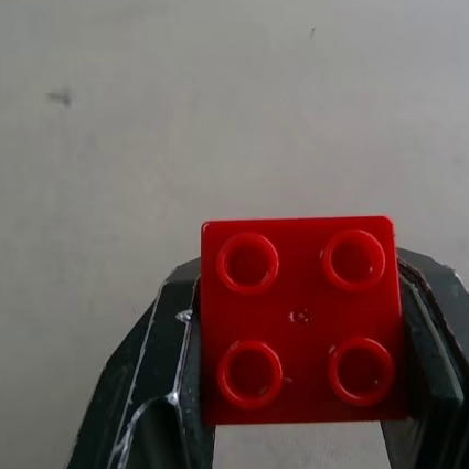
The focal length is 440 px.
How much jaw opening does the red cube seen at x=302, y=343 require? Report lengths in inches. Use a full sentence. Side to side, the width of the red cube seen at x=302, y=343 is about 1.2 in.
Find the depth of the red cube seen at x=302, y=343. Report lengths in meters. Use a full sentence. The depth of the red cube seen at x=302, y=343 is 0.068 m.
